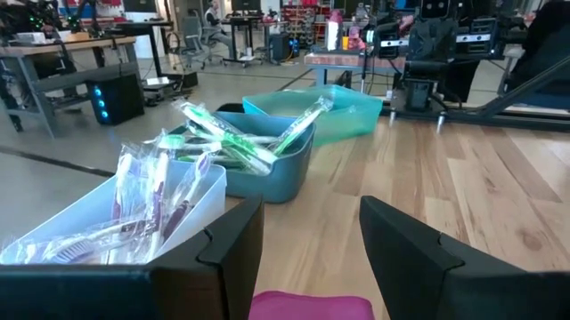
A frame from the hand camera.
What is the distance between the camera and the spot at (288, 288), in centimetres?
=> The spot at (288, 288) sits about 27.5 centimetres away.
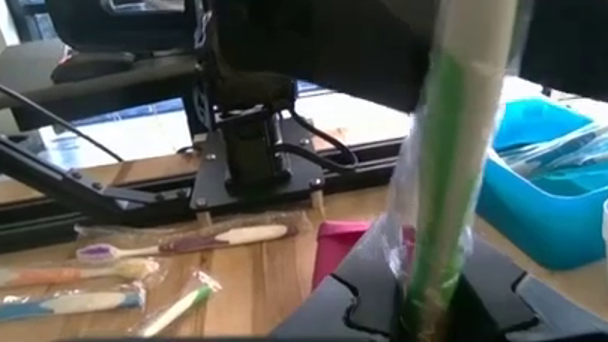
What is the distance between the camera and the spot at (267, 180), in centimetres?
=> The spot at (267, 180) sits about 48.0 centimetres away.
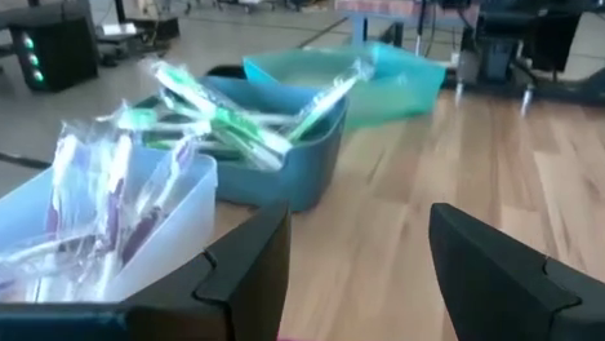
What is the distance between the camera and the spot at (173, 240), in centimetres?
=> The spot at (173, 240) sits about 30.3 centimetres away.
